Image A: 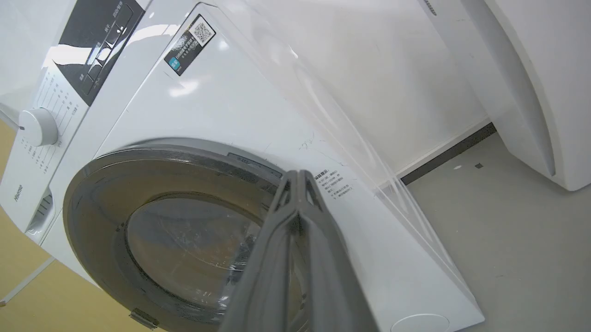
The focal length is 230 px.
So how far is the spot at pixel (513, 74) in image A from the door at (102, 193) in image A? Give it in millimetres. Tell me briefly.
They're about 722 mm apart.
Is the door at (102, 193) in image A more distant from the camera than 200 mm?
yes
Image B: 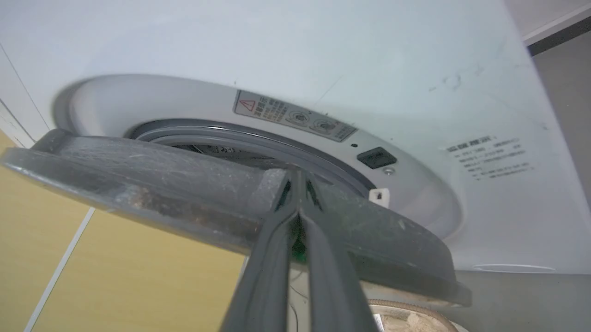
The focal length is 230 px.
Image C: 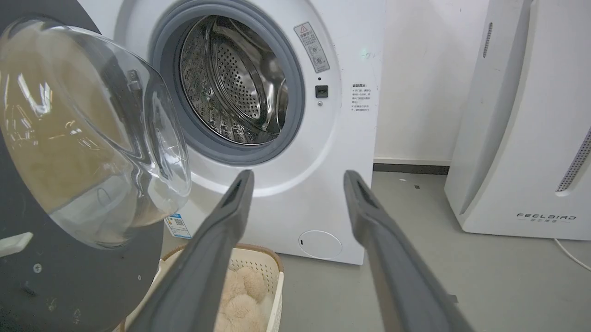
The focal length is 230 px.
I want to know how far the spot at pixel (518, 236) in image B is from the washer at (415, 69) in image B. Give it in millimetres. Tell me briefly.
roughly 257 mm
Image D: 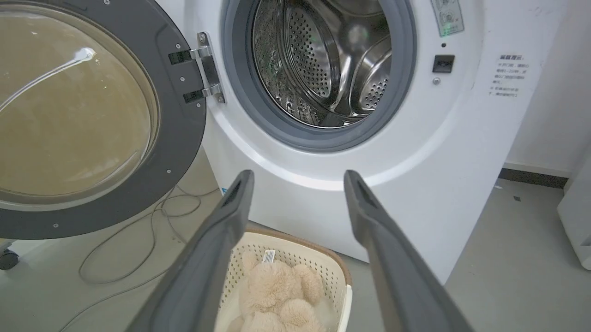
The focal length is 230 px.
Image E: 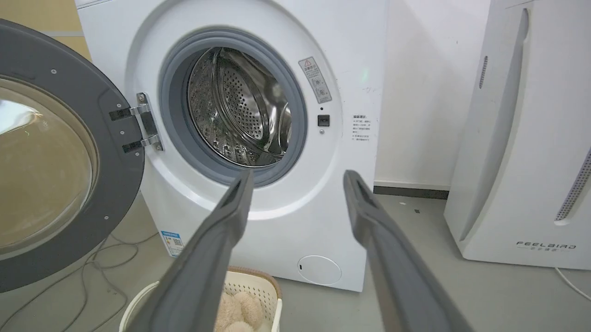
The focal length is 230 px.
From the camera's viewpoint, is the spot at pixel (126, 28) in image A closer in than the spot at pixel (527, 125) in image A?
yes
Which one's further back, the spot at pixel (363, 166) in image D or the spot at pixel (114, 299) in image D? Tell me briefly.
The spot at pixel (114, 299) in image D is further away.
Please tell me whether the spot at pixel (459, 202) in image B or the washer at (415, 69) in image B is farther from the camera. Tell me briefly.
That would be the spot at pixel (459, 202) in image B.
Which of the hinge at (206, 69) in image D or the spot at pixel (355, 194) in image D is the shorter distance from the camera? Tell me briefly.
The spot at pixel (355, 194) in image D is closest.
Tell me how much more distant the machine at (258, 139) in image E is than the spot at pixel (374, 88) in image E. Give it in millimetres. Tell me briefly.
By about 542 mm.
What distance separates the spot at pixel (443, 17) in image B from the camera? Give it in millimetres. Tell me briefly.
67 mm, roughly.
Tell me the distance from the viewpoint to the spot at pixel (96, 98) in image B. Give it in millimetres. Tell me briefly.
Roughly 169 mm from the viewpoint.
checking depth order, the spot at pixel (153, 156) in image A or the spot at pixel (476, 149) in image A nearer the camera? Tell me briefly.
The spot at pixel (153, 156) in image A is in front.
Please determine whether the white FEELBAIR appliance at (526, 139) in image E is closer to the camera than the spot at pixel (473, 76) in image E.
yes
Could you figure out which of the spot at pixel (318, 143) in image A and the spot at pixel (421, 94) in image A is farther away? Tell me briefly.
Probably the spot at pixel (421, 94) in image A.
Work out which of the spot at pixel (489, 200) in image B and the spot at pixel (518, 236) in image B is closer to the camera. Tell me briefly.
Closer: the spot at pixel (489, 200) in image B
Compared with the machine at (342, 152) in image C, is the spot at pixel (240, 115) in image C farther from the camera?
yes
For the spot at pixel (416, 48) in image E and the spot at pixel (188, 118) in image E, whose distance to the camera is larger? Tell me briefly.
The spot at pixel (416, 48) in image E sits farther back.
